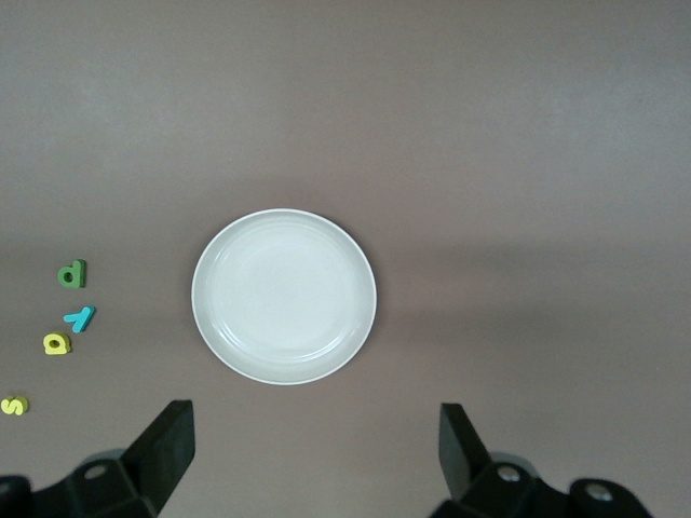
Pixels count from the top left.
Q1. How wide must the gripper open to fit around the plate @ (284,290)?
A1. 7.7 inches

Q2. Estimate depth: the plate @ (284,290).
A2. 18.4 inches

